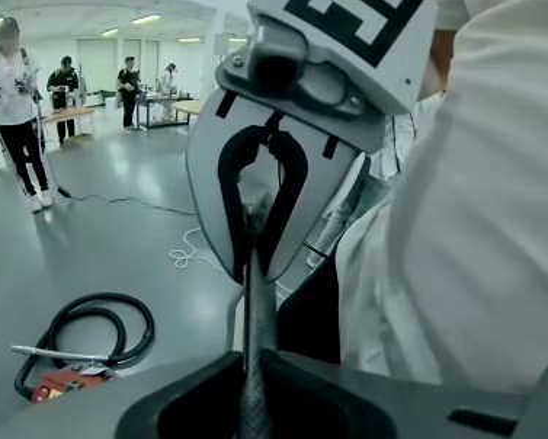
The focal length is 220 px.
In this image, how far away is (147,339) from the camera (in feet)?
2.63

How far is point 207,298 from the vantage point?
113.8cm

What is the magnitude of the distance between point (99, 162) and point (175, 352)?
2564 millimetres

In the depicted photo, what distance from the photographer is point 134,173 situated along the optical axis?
6.942ft

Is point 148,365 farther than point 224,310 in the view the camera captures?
No

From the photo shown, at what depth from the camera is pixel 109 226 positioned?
1.39 meters

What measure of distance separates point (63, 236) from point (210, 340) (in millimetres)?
1354

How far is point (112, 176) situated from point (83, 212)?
698 mm

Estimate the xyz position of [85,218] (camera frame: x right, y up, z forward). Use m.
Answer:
(-1.502, 0.047, 1.390)

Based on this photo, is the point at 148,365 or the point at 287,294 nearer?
the point at 148,365

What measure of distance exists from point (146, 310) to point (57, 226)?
3.842 ft

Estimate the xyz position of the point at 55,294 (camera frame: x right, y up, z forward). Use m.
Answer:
(-1.227, -0.393, 0.838)

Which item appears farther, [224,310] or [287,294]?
[287,294]

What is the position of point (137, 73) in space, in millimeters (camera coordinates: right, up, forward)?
(-2590, 3011, 3511)

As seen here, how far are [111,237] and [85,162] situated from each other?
1697mm

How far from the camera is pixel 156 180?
2073 millimetres

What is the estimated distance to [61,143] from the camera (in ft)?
8.40

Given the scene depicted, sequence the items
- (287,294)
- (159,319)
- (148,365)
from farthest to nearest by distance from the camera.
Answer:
(287,294) → (159,319) → (148,365)

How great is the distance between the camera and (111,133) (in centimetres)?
317.1

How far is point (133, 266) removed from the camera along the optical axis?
1.17 metres

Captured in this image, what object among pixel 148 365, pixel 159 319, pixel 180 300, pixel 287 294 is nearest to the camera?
pixel 148 365

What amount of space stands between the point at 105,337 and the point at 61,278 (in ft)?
1.81

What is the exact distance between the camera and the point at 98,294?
0.89 m
